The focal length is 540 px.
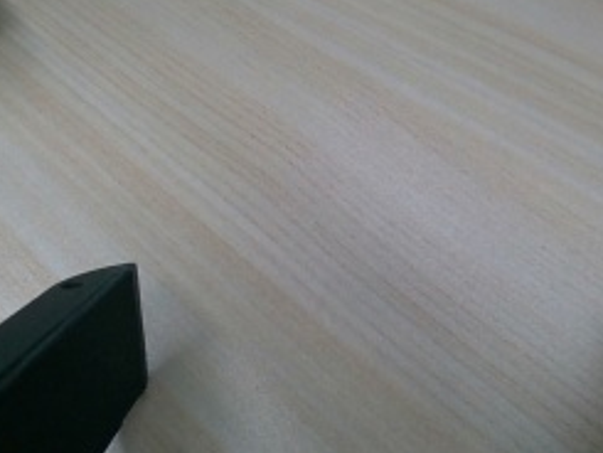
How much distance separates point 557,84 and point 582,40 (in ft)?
0.06

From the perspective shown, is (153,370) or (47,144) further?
(47,144)

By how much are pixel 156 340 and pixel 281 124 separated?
5.6 cm

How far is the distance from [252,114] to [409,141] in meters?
0.04

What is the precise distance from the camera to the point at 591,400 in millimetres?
91

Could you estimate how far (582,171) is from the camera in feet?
0.38

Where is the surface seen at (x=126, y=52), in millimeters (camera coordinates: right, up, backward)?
(-43, 44, -140)

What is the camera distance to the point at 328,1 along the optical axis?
145mm

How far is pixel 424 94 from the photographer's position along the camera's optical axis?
12.8 cm

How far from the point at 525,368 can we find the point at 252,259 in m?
0.06

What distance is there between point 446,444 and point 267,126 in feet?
0.26

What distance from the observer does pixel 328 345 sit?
10.0 cm

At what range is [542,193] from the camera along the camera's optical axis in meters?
0.11

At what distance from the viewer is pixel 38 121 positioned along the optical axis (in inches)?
5.13

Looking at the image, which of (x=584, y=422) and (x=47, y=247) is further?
(x=47, y=247)

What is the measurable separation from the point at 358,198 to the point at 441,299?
0.03 meters

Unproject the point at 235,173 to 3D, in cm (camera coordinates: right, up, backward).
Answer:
(-1.4, 1.2, -12.0)

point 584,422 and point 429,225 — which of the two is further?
point 429,225

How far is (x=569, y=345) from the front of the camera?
9.6 cm

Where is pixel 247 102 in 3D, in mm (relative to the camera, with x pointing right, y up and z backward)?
(-12, 29, -130)

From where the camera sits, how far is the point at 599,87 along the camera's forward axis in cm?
12.6
